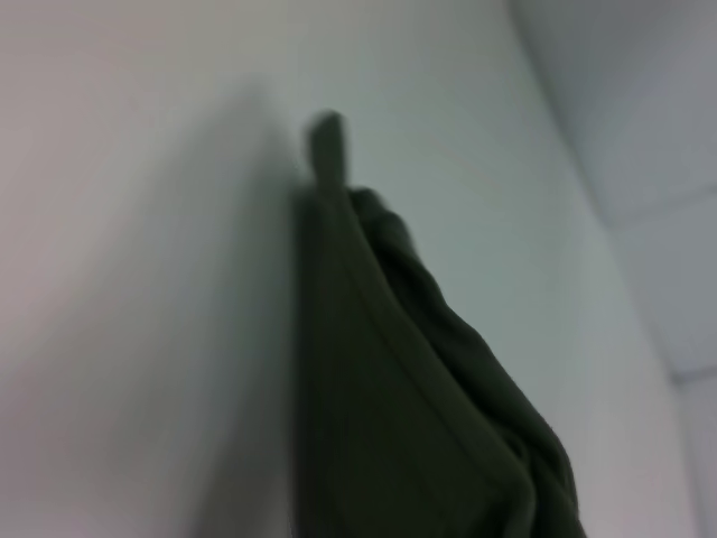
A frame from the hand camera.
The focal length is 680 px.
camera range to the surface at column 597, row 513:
0.550 meters
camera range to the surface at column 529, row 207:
0.653 meters
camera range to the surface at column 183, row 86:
0.245 meters
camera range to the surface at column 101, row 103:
0.207 meters
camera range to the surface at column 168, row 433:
0.192 meters
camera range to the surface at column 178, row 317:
0.209 meters
